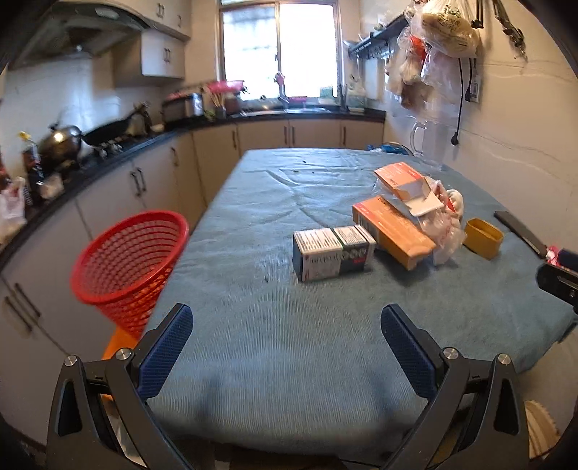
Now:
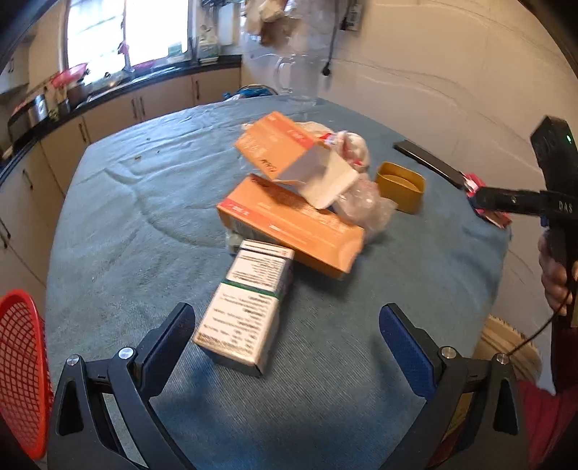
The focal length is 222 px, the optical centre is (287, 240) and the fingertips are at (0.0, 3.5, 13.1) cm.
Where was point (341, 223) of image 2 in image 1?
[422, 236]
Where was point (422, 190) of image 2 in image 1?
[498, 240]
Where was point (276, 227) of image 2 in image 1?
[381, 224]
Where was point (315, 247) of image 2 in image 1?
[398, 239]
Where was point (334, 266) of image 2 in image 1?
[404, 252]
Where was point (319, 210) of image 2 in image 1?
[412, 225]
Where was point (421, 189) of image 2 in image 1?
[498, 240]
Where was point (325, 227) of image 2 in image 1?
[410, 234]
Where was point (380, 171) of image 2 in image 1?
[471, 223]
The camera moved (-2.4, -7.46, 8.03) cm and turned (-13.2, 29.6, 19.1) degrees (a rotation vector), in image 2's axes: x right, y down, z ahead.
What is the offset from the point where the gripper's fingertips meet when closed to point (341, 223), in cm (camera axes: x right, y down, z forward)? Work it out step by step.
In image 1: (422, 236)
Lens distortion: too large to triangulate
Depth by eye: about 15.4 cm
Right of the camera = (x - centre x) * depth / focal length = (341 - 287) * 15.4 / 222 = 3.7 cm
Down from the camera = (y - centre y) * depth / focal length = (223 - 240) * 15.4 / 222 = -1.2 cm
Offset = (right, down, depth) - fingertips = (3.7, -1.2, 15.4) - (0.0, 3.5, 13.1) = (3.7, -4.7, 2.3) cm
Between the fingers? no
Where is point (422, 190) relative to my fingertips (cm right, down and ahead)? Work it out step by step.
In image 1: (498, 240)
Lens distortion: too large to triangulate
Depth by eye: about 23.2 cm
Right of the camera: about 16.5 cm
Down from the camera: about -6.2 cm
Offset = (right, down, depth) - fingertips = (16.5, -6.2, 23.2) - (0.0, 3.5, 13.1) = (16.5, -9.7, 10.1) cm
Between the fingers? no
